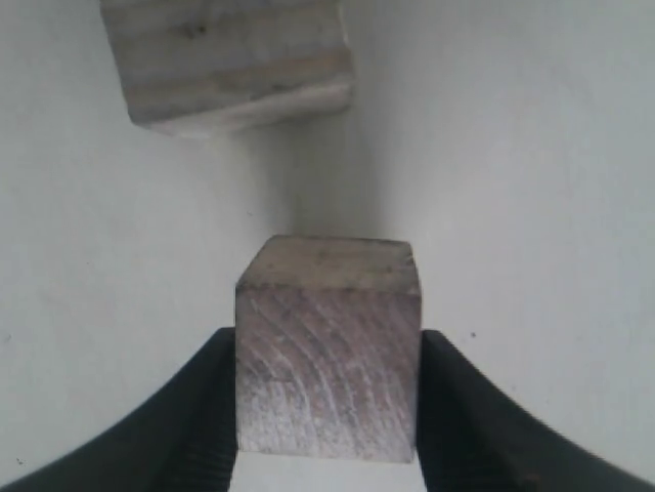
range to point column 616, row 145 ... 153 millimeters
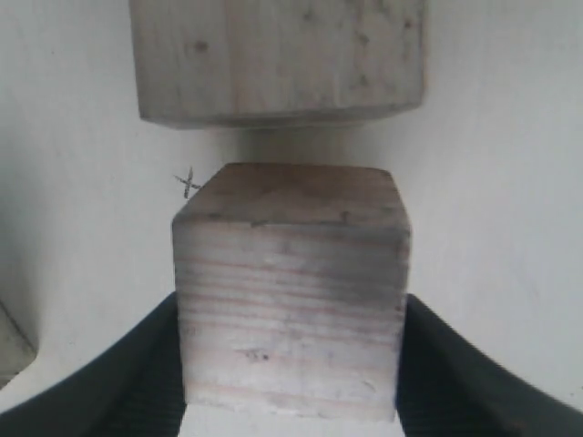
range to point column 326, row 146 ... 152 millimeters
